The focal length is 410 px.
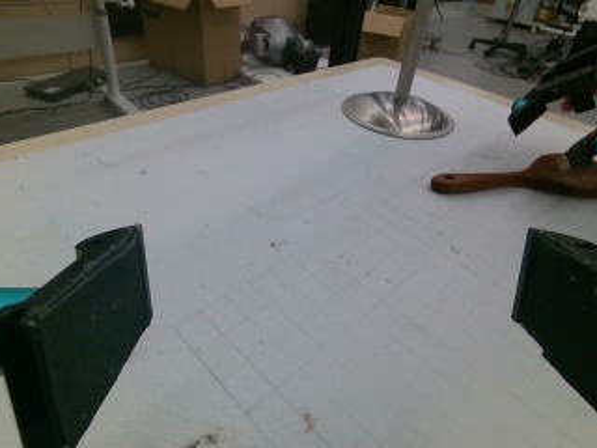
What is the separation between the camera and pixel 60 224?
1.015 ft

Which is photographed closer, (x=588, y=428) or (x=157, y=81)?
(x=588, y=428)

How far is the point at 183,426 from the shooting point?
200 mm

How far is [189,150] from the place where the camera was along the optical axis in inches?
16.50

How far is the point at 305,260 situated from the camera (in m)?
0.304

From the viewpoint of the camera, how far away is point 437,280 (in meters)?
0.300

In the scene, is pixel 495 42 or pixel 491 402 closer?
pixel 491 402

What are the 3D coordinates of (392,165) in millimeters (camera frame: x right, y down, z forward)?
(101, -63, 436)

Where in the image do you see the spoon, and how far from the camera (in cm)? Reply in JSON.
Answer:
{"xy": [528, 174], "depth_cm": 41.6}

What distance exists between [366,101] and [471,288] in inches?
13.38

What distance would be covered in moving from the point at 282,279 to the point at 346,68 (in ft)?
1.730

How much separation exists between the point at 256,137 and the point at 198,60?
194.5 cm

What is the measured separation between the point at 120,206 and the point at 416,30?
0.391 meters

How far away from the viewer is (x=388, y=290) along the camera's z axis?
288mm

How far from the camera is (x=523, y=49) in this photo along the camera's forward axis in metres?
3.295

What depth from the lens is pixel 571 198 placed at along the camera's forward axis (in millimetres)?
417

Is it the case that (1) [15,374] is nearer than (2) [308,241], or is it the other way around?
(1) [15,374]

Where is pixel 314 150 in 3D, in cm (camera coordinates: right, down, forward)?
(1.7, -8.1, 44.5)
